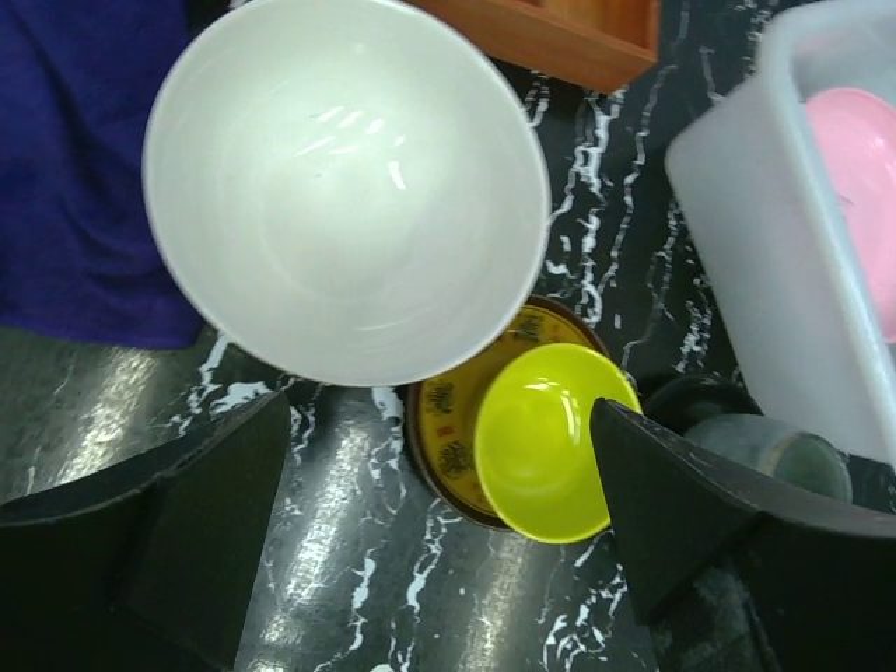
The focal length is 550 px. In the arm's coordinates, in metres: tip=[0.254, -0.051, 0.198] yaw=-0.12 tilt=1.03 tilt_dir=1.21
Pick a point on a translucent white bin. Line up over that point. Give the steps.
Translucent white bin: at (748, 175)
Where the gripper would land: (329, 406)
Gap right in the picture ≈ 0.238 m
Gap up in the picture ≈ 0.145 m
Picture right, in the arm's axes = (cos(yaw), sin(yaw)) = (cos(-0.12), sin(-0.12)) = (0.993, -0.120)
Picture up, in the arm's axes = (-sin(yaw), cos(yaw)) = (0.120, 0.993)
Move = gap right × picture right + gap up × picture up = 0.238 × (0.993, -0.120) + 0.145 × (0.120, 0.993) = (0.254, 0.115) m
Goal = tip + move = (0.254, -0.051) + (0.254, 0.115) = (0.508, 0.064) m
Length of the move = √(0.254² + 0.115²) = 0.279 m
Lined up before the move (within 0.02 m)? 0.279 ≥ 0.02, so no
